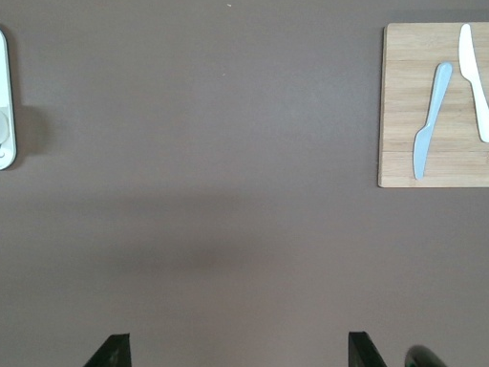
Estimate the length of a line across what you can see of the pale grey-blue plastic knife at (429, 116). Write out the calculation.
Physical size ≈ 16.8 cm
Edge pixels: (414, 172), (445, 62)
Size in the image = sqrt((445 - 414)^2 + (172 - 62)^2) = 114 px
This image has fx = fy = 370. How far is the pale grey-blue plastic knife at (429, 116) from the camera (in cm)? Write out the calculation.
Depth = focal length * physical size / size in the image = 370 * 16.8 / 114 = 54.5 cm
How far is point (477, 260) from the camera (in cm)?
60.0
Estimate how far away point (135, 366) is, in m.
0.630
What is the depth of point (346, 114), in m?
0.565
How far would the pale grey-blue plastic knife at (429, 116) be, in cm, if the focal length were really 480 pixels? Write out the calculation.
Depth = focal length * physical size / size in the image = 480 * 16.8 / 114 = 70.7 cm
